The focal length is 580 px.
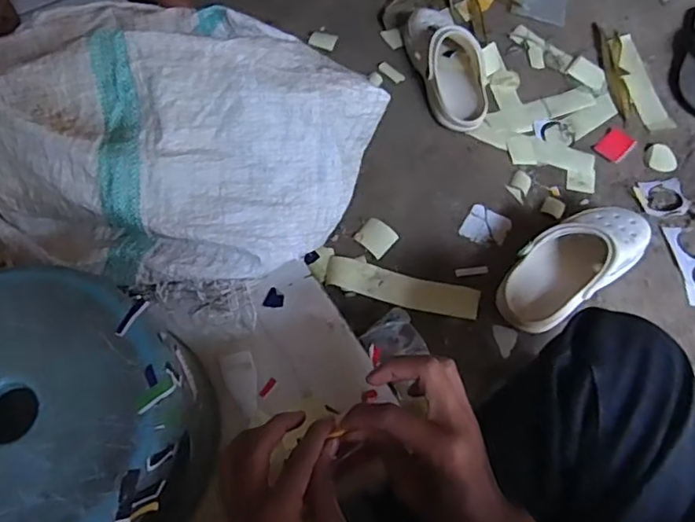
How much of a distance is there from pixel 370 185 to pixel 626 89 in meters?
0.48

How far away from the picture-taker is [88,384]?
1.391 ft

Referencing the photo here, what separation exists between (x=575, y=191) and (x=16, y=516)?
0.80 meters

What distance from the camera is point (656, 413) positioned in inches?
18.09

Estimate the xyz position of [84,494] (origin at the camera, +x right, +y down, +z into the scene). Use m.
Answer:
(-0.176, 0.156, 0.389)

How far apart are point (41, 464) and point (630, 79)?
3.242ft

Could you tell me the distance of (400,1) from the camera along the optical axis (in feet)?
3.35

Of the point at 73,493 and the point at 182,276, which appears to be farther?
the point at 182,276

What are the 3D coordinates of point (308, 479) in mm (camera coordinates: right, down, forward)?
(-28, 155, 412)

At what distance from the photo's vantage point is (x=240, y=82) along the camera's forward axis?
0.54 metres

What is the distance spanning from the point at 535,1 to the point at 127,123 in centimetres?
81.3

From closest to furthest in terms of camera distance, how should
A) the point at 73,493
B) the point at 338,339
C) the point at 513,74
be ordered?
the point at 73,493 → the point at 338,339 → the point at 513,74

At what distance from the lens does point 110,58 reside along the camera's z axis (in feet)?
1.71

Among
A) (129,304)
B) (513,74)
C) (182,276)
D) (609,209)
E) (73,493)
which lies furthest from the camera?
(513,74)

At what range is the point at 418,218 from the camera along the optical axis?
808mm

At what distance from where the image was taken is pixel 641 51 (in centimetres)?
99.9

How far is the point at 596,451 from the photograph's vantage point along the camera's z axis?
0.46m

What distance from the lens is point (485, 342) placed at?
28.41 inches

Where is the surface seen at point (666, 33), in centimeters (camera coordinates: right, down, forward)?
(55.5, -39.6, 101.3)

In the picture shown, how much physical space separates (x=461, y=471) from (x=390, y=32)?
793 millimetres

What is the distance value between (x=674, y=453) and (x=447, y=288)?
13.35 inches

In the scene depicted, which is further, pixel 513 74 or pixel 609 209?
pixel 513 74

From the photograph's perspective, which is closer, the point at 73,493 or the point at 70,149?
the point at 73,493
